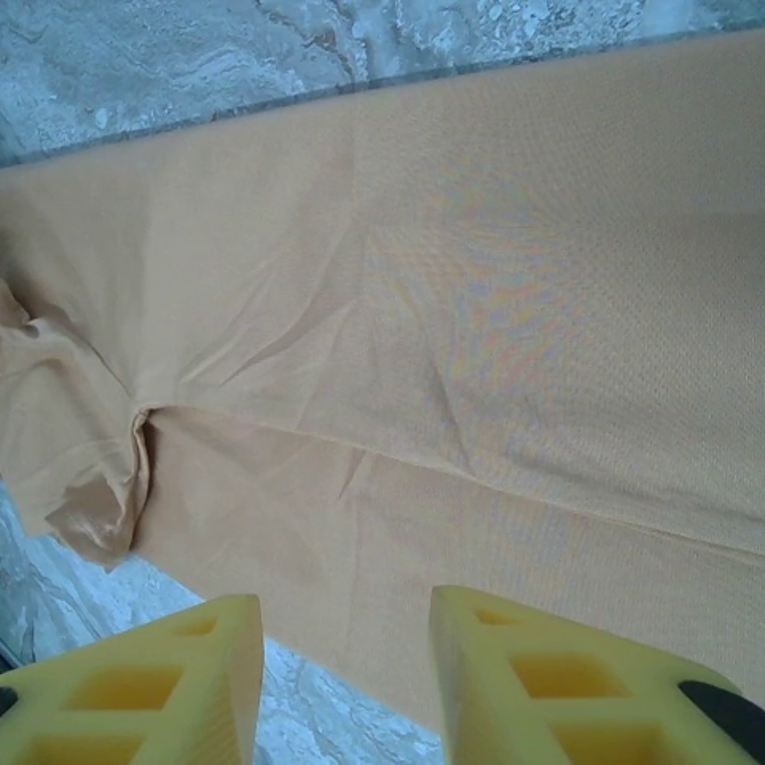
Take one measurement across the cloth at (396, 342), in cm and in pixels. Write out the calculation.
True size ~ 21.5 cm
Edge pixels: (396, 88), (396, 708)
Size in the image = 708 - 88 = 620 px
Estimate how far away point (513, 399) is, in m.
0.186
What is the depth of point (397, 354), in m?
0.211
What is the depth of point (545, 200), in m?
0.174
